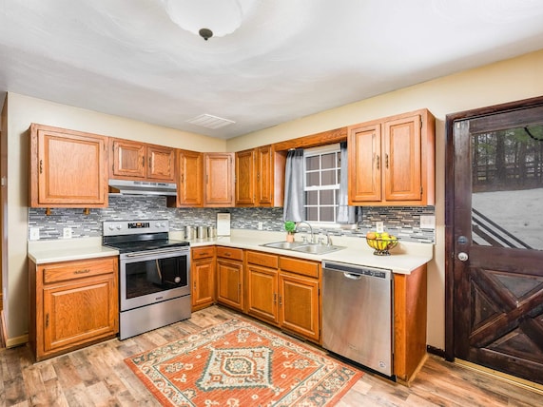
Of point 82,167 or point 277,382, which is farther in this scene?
point 82,167

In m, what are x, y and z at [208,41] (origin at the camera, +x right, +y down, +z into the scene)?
(-0.42, -1.08, 2.00)

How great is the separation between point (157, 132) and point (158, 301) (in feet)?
7.09

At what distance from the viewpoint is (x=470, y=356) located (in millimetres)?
2378

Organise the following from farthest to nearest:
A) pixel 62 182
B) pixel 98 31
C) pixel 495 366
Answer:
1. pixel 62 182
2. pixel 495 366
3. pixel 98 31

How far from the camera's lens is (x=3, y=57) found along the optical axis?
2221mm

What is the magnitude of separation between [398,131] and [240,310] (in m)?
2.59

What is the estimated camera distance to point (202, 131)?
4.28 m

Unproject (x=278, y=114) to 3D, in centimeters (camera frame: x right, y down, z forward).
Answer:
(8, -106, 353)

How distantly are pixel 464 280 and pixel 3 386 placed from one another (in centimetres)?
364

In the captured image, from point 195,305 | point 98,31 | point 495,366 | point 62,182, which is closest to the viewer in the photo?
point 98,31

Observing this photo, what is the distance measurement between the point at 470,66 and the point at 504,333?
2.10 meters

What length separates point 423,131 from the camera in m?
2.41

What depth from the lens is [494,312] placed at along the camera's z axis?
90.0 inches

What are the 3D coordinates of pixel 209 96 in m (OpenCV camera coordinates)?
(-0.61, -1.06, 2.97)

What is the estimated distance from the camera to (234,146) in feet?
15.3

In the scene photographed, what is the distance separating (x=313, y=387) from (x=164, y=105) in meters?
2.99

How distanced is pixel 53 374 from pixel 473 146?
3.81 metres

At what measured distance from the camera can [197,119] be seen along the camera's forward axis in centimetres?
370

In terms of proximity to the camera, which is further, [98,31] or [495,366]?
[495,366]

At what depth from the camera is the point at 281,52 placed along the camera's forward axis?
213 centimetres

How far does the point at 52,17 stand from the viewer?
5.83 ft
